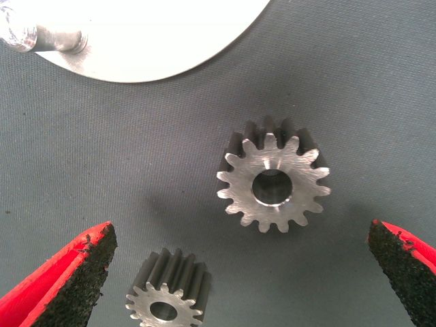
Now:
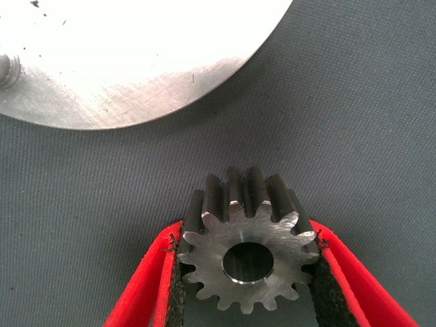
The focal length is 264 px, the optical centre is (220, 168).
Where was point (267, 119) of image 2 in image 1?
[278, 68]
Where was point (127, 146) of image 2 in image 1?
[166, 97]
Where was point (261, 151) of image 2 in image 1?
[274, 96]
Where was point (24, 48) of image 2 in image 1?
[90, 20]
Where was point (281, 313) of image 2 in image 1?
[298, 246]
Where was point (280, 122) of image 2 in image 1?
[290, 70]
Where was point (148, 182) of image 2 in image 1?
[183, 127]
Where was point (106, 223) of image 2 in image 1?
[151, 163]
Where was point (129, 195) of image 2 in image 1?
[168, 138]
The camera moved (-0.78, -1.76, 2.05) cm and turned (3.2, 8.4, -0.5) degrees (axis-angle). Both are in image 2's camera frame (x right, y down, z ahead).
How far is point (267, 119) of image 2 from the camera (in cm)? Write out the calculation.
In image 1: (278, 68)
Lens distortion: small
With the camera's turn undone = (278, 68) rotated by (-3.2, -8.4, 0.5) degrees = (238, 87)
Disparity in y = 87 - 119 = -32 px
Pixels from centre = 87 - 168 = -81 px
Depth = (focal length · move down - pixels from centre · move ahead) / disparity = (264 · (-1.76) - (-81) · 2.05) / (-32) = (-464.64 - (-166.05)) / (-32) = -298.59 / (-32) = 9.3 cm
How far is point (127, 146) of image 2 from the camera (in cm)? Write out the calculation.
In image 1: (166, 97)
Lens distortion: small
With the camera's turn undone = (166, 97) rotated by (-3.2, -8.4, 0.5) degrees = (126, 109)
Disparity in y = 109 - 146 = -37 px
Pixels from centre = 109 - 168 = -59 px
Depth = (focal length · move down - pixels from centre · move ahead) / disparity = (264 · (-1.76) - (-59) · 2.05) / (-37) = (-464.64 - (-120.95)) / (-37) = -343.69 / (-37) = 9.3 cm
